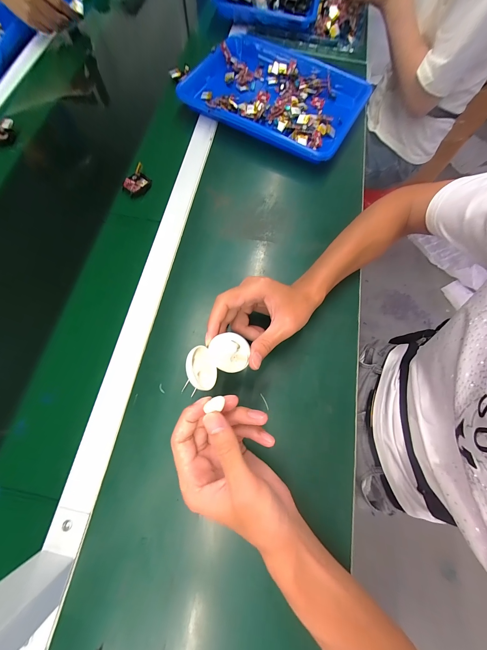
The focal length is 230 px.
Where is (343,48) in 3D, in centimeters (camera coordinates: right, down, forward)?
(23.9, -66.1, 56.1)

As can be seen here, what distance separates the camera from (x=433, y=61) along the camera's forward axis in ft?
1.619

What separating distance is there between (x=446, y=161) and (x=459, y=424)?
151.5 centimetres

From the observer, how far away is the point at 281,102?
0.462 metres

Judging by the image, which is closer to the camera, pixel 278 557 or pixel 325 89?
pixel 278 557

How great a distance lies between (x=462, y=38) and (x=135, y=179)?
67.6 cm

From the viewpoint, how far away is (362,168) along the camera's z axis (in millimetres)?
454

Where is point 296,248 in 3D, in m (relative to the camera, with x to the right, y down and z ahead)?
(0.088, -0.128, 0.391)

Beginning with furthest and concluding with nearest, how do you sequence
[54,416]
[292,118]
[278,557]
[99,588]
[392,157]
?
[392,157]
[292,118]
[54,416]
[99,588]
[278,557]

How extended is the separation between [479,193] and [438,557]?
48.51 inches

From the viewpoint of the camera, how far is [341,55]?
1.840ft

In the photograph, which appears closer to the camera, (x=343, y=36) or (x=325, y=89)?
(x=325, y=89)

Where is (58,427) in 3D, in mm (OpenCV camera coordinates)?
(-286, 159, 363)

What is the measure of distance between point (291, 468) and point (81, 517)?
0.250 metres

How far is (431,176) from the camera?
1.199 meters

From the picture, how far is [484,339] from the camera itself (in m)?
0.252

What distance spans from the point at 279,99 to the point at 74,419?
702 millimetres

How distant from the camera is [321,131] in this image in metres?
0.450

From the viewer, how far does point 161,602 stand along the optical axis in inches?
9.81

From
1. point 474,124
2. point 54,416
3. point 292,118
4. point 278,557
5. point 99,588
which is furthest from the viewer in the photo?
point 474,124

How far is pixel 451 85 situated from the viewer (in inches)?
20.48

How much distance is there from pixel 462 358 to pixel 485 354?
2.4 cm

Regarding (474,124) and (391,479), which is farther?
(474,124)
